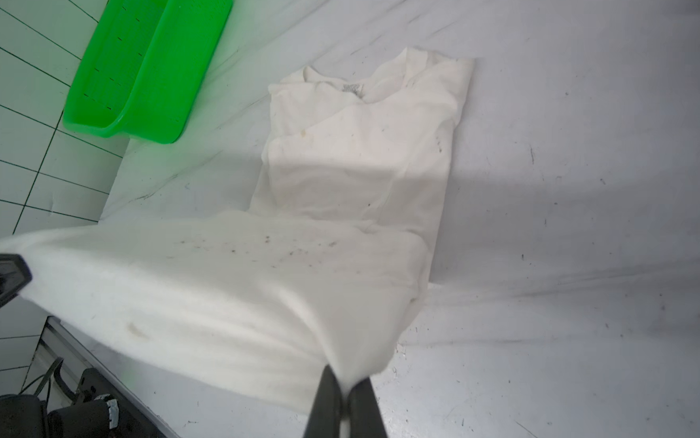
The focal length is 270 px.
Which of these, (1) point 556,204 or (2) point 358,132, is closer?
(1) point 556,204

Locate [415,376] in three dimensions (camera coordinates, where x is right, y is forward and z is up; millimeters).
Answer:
(57, 233, -130)

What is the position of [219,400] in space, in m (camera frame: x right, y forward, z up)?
(-0.157, 0.313, -0.204)

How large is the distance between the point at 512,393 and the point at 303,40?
1.525 ft

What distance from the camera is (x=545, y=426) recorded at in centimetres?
19.1

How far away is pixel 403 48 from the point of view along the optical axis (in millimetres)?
322

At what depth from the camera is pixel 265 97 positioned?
0.405 m

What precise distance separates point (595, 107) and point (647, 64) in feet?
0.148

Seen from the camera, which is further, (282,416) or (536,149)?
(282,416)

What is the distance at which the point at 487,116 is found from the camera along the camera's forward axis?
0.861 ft

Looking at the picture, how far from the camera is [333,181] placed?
1.000 ft

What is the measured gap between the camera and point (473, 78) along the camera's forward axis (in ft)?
0.910

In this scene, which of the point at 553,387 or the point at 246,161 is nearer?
the point at 553,387

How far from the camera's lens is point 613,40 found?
23.5 cm

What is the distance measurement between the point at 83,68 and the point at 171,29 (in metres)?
0.244

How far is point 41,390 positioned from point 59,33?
596 mm

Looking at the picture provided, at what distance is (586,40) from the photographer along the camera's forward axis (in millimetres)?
244

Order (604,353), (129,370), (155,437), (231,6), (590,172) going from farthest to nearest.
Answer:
(231,6)
(129,370)
(155,437)
(590,172)
(604,353)

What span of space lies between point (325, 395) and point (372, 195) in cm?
22.1

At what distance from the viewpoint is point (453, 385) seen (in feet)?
0.721

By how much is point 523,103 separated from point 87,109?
2.355 feet

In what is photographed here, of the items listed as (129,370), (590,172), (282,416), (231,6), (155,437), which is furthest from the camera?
(231,6)

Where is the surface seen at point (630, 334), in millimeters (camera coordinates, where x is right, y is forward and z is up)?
(194, 186, -75)
